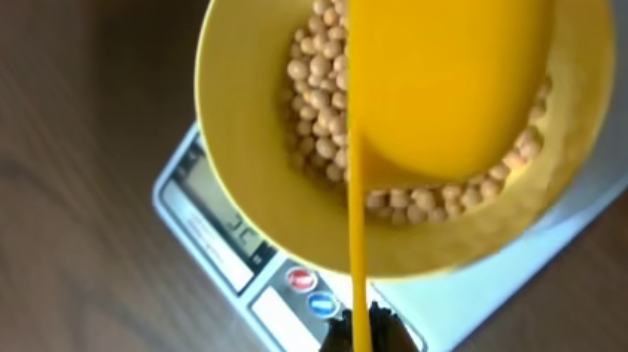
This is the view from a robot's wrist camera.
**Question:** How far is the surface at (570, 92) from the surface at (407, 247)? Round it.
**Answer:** 6 centimeters

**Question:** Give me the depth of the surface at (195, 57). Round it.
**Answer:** 26 centimeters

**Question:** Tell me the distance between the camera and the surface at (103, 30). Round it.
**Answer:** 29 centimeters

